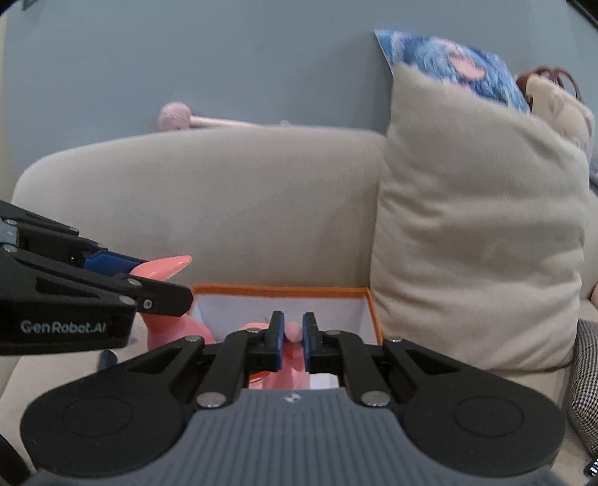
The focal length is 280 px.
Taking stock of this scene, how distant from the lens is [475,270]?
0.306 m

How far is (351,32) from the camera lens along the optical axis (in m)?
0.422

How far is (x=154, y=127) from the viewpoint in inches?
20.33

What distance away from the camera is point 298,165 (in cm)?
39.4

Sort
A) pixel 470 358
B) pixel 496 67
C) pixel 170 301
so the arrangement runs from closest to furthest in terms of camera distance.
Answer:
pixel 170 301, pixel 470 358, pixel 496 67

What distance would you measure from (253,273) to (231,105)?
34.8 centimetres

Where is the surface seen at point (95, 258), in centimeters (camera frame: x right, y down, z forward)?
(-10.5, 0.3, 11.5)

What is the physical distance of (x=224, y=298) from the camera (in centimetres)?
30.3

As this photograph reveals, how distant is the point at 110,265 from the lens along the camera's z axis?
0.390 ft

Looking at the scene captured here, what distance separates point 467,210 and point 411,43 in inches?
13.49

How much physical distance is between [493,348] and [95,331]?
1.358 ft

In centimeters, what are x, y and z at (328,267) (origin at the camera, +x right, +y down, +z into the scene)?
(4.0, 2.3, 41.7)

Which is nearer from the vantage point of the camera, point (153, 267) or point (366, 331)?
point (153, 267)

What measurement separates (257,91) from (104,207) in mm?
365

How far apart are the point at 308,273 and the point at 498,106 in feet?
1.214

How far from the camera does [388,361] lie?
0.078m

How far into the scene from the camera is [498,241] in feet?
0.948

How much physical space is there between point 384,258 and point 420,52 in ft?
1.238

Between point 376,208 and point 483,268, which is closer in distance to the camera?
point 483,268

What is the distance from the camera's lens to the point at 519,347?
0.291 m

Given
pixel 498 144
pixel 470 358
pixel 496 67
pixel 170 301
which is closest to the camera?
pixel 170 301

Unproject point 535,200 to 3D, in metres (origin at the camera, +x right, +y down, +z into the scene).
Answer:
(0.308, -0.068, 0.269)

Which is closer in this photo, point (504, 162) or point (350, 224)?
point (504, 162)
